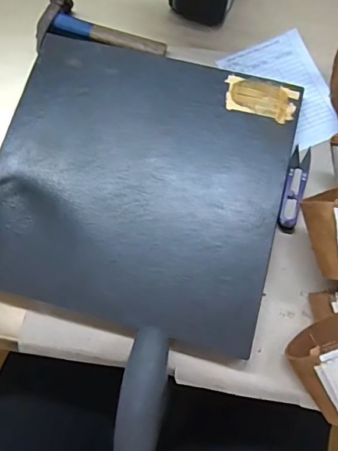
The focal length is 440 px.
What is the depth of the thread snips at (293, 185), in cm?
47.5
